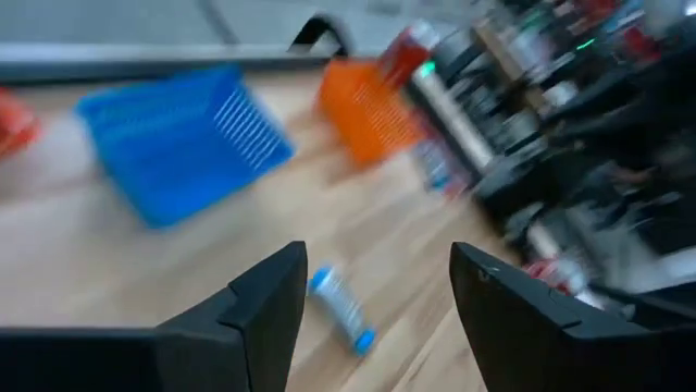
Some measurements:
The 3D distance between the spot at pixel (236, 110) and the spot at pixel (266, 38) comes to 188 cm.
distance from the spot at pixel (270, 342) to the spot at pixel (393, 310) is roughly 37 cm
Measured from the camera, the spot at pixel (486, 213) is 68 cm away.
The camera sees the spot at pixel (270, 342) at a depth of 7 cm.
